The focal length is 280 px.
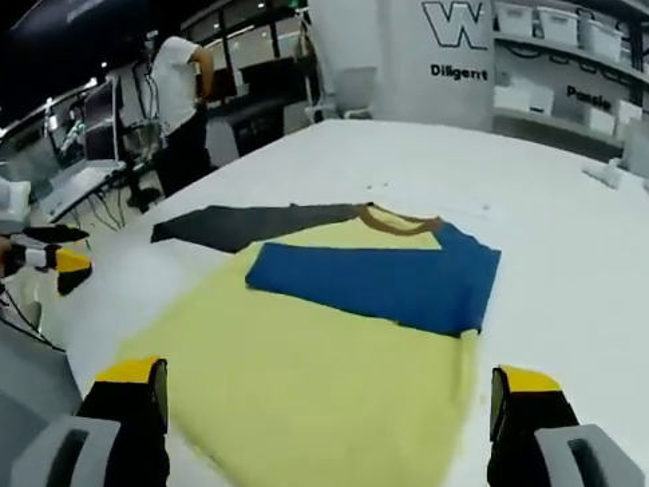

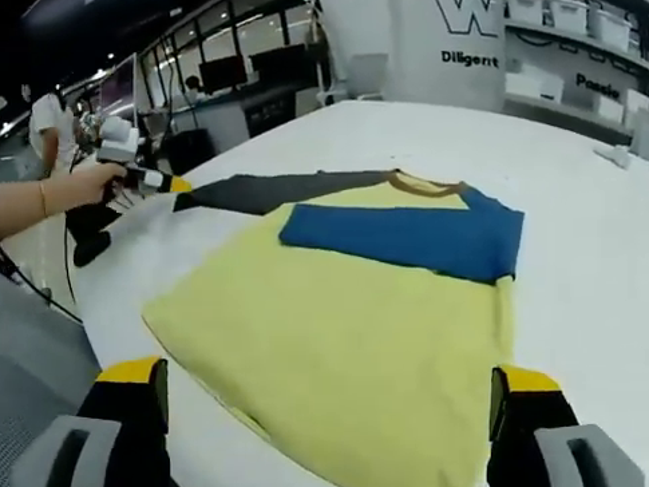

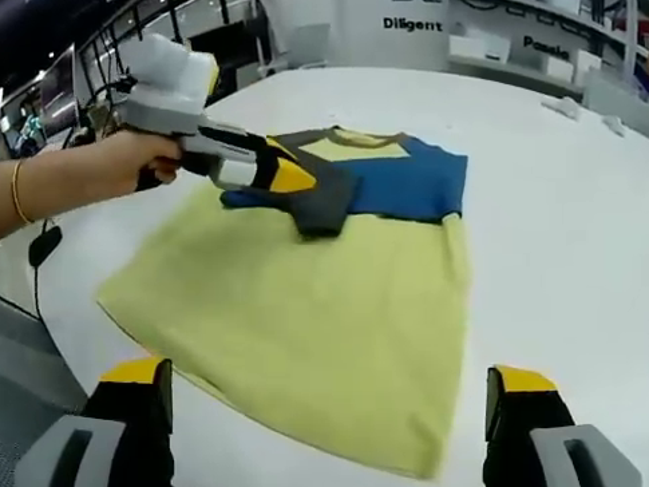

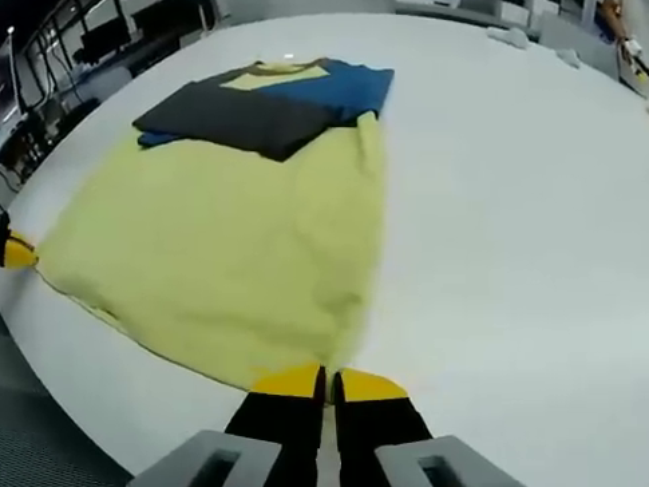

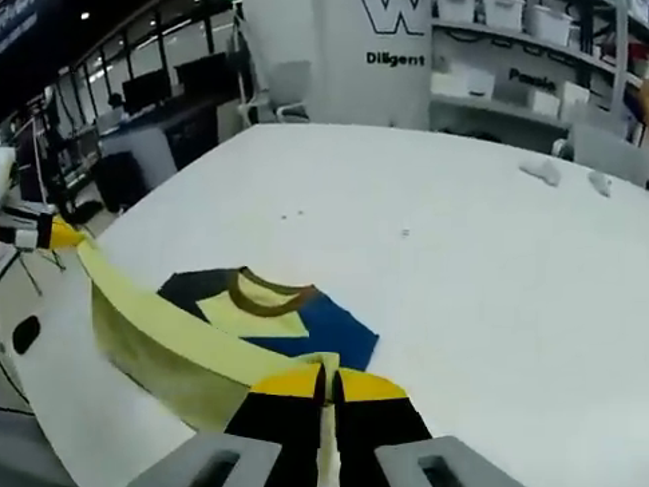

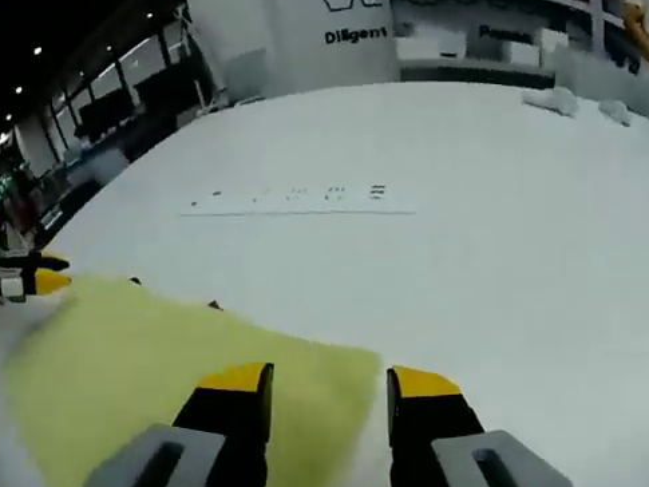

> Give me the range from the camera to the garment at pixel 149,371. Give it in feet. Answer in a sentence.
It's about 0.5ft away.
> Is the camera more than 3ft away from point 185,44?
yes
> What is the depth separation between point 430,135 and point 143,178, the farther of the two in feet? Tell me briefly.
About 0.5ft.
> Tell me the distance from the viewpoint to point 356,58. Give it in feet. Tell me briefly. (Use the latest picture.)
About 6.5ft from the camera.
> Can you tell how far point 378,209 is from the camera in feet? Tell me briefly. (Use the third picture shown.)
Maybe 1.0ft.
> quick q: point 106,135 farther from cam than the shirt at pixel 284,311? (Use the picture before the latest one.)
yes
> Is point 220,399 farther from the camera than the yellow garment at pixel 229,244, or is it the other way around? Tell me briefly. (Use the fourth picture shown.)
The yellow garment at pixel 229,244, I'd say.
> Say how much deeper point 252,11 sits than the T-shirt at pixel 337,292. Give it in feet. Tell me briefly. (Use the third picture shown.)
Roughly 5.2ft.
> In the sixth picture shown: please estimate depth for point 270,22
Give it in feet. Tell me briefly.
Maybe 5.7ft.
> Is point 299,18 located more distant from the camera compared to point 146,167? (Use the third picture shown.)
yes
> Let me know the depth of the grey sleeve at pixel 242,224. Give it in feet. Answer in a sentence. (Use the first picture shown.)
That's 1.6ft.
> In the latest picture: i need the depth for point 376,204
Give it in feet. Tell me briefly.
Approximately 0.8ft.
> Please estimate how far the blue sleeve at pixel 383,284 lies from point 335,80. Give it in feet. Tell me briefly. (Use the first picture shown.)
roughly 7.8ft
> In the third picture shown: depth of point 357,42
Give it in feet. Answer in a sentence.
It's about 7.0ft away.
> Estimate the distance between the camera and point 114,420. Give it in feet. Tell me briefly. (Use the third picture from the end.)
Estimated at 0.4ft.
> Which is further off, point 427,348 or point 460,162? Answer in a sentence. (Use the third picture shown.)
Point 460,162 is the more distant one.
